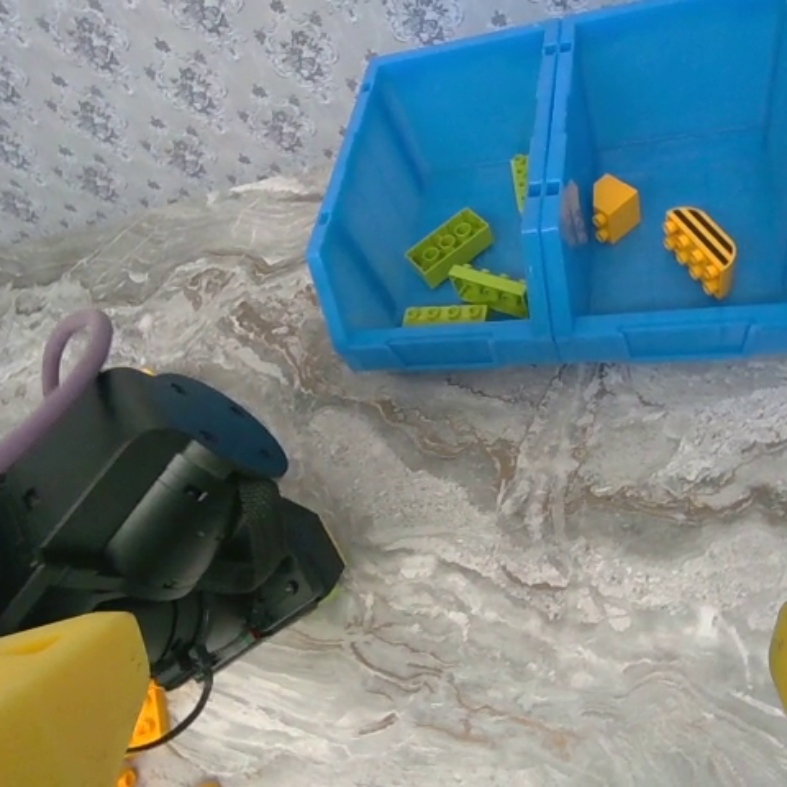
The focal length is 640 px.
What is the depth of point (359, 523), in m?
0.43
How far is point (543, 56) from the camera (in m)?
0.44
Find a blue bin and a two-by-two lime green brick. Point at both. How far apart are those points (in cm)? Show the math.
Blue bin: at (691, 99), depth ≈ 47.9 cm
Two-by-two lime green brick: at (461, 238), depth ≈ 50.1 cm
Gap in the image plane ≈ 20.0 cm
Depth gap = 50.1 - 47.9 = 2.2 cm
Straight-line distance = √(gap in the image plane² + depth gap²) = √(20.0² + 2.2²) = 20.1 cm
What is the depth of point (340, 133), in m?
0.64
